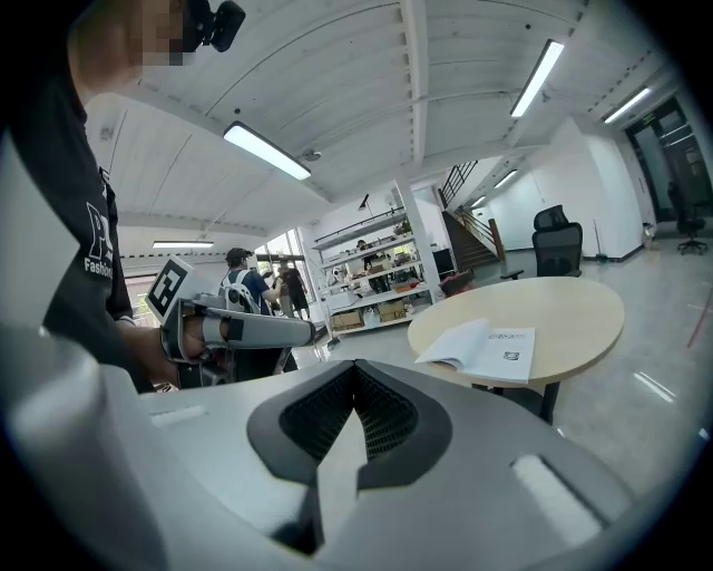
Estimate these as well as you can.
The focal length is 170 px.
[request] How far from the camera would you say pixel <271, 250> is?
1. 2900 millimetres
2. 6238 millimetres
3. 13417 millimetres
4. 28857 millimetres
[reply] 2
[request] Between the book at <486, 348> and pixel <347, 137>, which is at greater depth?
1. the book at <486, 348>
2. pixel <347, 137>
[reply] 2
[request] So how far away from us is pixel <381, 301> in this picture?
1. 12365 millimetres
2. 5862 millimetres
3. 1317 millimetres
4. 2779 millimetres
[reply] 4
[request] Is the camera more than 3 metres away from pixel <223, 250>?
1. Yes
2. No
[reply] 1
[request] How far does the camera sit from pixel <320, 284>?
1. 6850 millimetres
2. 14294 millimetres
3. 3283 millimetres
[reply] 3
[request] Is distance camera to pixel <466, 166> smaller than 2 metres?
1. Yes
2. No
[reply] 2
